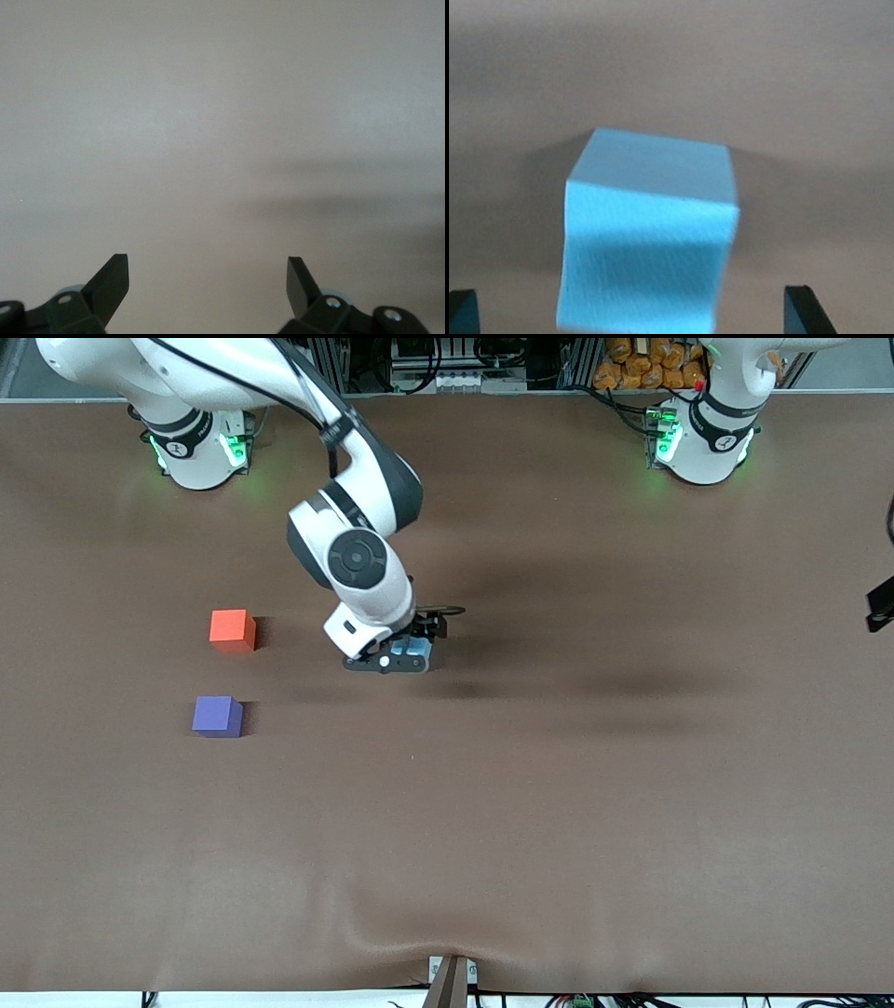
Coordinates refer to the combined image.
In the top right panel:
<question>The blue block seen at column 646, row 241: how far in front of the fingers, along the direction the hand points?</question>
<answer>0.005 m</answer>
